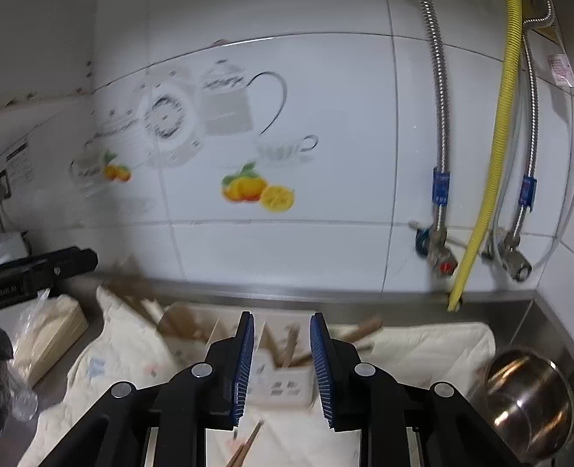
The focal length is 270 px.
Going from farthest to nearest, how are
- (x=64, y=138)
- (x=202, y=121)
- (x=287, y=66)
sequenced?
(x=64, y=138)
(x=202, y=121)
(x=287, y=66)

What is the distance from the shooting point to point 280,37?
0.264 m

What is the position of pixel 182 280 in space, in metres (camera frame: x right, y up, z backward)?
(-0.185, -0.080, -0.442)

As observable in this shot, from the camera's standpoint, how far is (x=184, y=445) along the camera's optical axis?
0.146 feet

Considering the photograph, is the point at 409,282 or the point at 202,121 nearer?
the point at 202,121

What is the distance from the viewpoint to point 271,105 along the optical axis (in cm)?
30.4

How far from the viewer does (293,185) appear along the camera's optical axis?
0.344 m

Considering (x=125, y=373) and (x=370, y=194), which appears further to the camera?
(x=125, y=373)

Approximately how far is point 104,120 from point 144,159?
11.3cm

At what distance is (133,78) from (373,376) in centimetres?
44.5

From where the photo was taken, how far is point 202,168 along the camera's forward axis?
35.2 cm

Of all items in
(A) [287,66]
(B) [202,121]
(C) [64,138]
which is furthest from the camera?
(C) [64,138]

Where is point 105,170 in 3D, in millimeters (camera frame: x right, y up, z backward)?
(-308, 115, -375)

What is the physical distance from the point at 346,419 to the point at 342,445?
300 millimetres

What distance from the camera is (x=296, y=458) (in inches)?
9.73

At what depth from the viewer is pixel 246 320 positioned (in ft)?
0.355

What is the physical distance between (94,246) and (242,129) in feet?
1.314

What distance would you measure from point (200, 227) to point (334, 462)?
38.2cm

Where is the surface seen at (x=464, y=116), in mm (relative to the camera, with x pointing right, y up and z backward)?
(224, 152, -261)

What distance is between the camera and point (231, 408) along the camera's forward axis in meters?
0.063

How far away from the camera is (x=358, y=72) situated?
0.270 m

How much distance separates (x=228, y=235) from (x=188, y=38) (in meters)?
0.298
